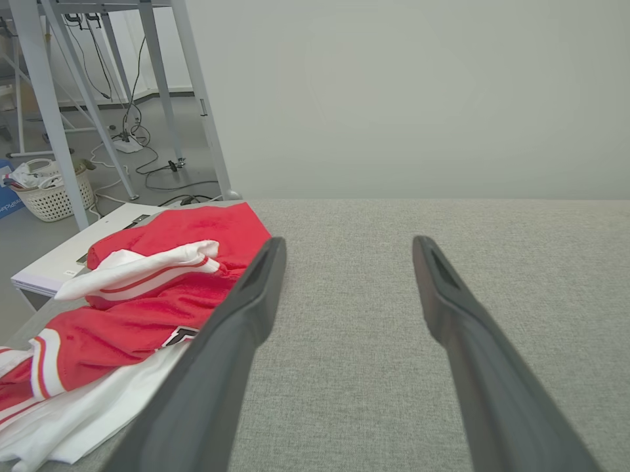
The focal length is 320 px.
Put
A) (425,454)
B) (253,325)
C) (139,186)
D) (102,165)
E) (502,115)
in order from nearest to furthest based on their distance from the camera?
(253,325) → (425,454) → (502,115) → (139,186) → (102,165)

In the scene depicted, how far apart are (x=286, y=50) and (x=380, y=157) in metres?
0.265

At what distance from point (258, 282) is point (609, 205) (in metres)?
0.529

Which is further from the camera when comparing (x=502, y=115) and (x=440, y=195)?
(x=440, y=195)

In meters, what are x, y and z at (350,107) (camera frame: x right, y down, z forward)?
(0.067, -0.246, 0.600)

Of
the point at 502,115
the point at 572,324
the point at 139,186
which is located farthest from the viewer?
the point at 139,186

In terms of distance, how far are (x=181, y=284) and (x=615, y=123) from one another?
0.732 metres

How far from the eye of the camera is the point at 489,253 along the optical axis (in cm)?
32.6

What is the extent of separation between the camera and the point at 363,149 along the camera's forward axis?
2.114ft

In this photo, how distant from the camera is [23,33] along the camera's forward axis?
759 millimetres

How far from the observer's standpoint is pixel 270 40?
56.0 cm

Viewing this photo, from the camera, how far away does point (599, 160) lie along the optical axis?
1.831ft

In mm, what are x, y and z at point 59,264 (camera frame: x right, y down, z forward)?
(-552, 61, 714)

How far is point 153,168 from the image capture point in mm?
1589

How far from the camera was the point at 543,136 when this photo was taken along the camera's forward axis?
556mm

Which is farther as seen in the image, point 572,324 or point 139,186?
point 139,186

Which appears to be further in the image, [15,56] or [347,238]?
[15,56]

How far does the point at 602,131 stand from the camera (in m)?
0.528

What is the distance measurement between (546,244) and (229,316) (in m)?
0.372

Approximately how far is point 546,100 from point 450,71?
0.581ft

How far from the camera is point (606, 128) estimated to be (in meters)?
0.524

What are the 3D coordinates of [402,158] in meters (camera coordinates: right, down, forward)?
(0.179, -0.158, 0.639)

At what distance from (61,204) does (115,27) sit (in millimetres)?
1789
